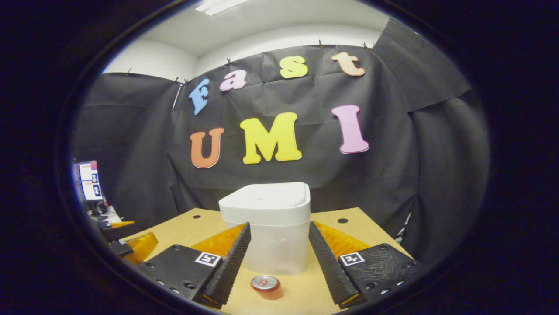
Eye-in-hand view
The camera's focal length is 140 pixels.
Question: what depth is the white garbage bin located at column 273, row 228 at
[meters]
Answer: About 0.249 meters.

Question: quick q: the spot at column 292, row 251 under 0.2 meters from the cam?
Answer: No.

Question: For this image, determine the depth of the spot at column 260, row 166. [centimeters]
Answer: About 81.0 centimeters.

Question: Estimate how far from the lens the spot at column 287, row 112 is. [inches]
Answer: About 30.1 inches.

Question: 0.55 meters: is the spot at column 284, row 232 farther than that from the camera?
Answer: No.

